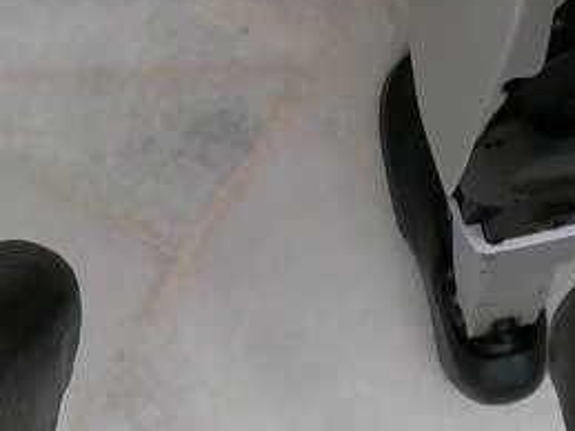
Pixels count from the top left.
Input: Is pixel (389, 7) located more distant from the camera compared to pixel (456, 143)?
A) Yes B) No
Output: A
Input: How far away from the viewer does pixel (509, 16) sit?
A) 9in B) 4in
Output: A
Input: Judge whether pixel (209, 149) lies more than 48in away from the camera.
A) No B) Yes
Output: A
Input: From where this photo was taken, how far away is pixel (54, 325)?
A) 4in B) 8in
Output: A
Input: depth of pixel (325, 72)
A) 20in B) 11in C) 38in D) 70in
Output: A
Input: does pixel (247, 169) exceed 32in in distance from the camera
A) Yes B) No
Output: B
